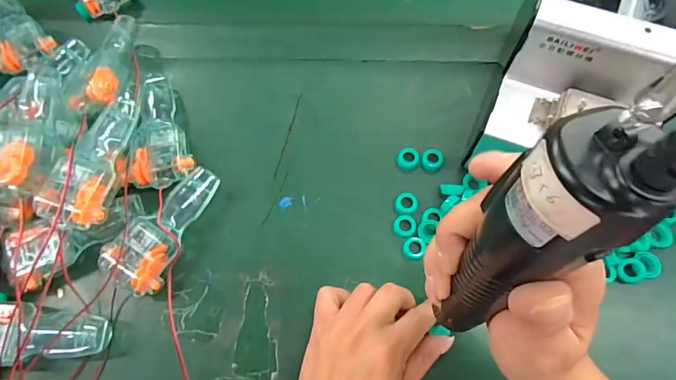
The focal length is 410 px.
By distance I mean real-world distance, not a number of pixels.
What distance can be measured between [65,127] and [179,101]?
0.360 ft

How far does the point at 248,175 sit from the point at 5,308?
9.14 inches

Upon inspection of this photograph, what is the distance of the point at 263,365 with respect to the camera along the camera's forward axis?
341mm

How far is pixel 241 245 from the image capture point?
1.247 feet

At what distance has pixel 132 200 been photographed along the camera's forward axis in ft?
1.232

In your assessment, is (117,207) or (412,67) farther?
(412,67)

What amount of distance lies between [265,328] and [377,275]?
0.108 meters

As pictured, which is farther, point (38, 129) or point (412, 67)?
point (412, 67)

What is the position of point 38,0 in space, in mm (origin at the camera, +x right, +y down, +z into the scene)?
(-586, -371, 798)

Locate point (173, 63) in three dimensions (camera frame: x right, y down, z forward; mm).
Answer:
(-189, -145, 469)

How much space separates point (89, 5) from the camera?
477 mm

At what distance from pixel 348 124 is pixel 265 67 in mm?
125

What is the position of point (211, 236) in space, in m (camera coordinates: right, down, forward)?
(-0.119, 0.044, 0.386)

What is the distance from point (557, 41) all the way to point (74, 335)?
0.436m

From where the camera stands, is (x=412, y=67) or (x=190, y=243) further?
(x=412, y=67)

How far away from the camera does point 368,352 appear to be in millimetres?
282

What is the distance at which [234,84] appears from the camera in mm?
457

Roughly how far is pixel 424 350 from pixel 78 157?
0.337 meters

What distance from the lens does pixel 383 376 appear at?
0.280 m

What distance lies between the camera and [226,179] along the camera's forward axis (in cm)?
40.5

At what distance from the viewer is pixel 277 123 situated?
1.403 feet
